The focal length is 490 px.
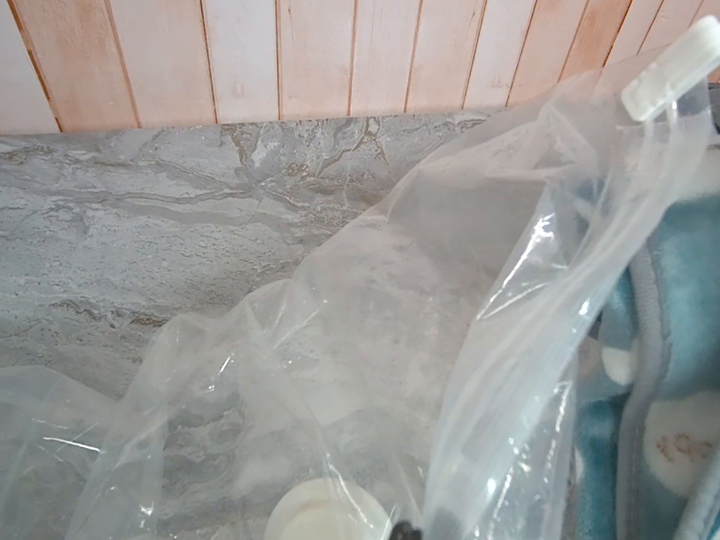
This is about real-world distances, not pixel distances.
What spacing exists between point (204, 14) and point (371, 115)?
0.621 ft

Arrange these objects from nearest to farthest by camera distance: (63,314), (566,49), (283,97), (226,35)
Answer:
(63,314) < (226,35) < (283,97) < (566,49)

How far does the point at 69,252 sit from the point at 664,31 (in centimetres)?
68.6

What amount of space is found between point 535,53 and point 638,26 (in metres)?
0.145

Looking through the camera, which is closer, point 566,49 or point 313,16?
point 313,16

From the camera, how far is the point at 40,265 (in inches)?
14.94

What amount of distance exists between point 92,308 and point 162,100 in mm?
217

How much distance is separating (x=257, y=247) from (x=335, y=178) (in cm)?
10.1

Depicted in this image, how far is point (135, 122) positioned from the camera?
49.9cm

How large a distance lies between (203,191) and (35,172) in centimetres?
12.8

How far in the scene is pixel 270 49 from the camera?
1.573 ft

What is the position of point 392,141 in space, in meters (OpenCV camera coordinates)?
(0.036, -0.123, 0.499)

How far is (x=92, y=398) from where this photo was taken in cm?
32.4

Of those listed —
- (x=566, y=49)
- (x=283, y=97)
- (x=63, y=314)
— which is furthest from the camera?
(x=566, y=49)

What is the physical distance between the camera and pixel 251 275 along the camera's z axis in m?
0.388

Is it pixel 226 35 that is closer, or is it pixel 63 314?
pixel 63 314

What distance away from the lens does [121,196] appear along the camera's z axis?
0.425m

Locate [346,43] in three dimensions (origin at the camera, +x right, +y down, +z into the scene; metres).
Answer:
(-0.011, -0.211, 0.491)

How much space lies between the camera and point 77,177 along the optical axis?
43.3cm

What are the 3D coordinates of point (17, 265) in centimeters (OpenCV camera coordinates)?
(-23.5, -0.3, 37.9)

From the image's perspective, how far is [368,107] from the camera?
54.8cm

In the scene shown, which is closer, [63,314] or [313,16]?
[63,314]

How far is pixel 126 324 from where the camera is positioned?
14.05 inches
